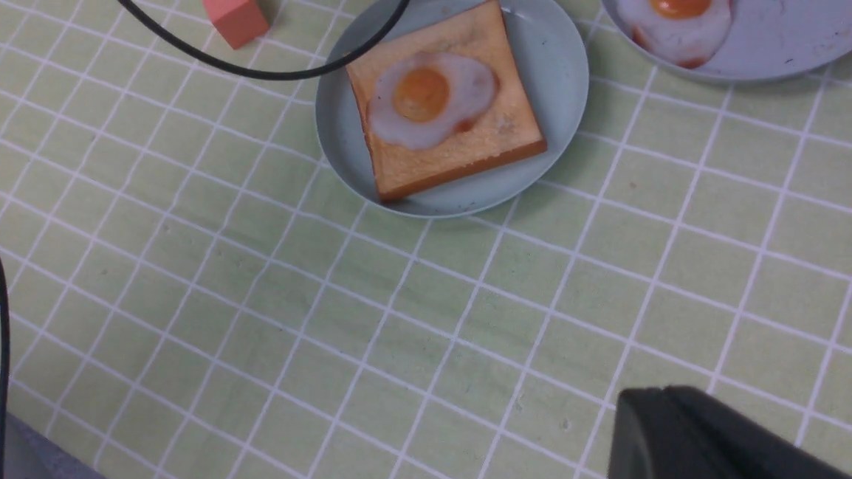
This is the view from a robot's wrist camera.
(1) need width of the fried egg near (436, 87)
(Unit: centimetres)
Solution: 9 cm
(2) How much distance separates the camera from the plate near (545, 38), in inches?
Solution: 18 in
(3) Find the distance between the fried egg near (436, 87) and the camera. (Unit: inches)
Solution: 18 in
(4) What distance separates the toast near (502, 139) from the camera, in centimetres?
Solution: 43 cm
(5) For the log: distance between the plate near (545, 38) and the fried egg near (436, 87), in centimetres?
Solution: 8 cm
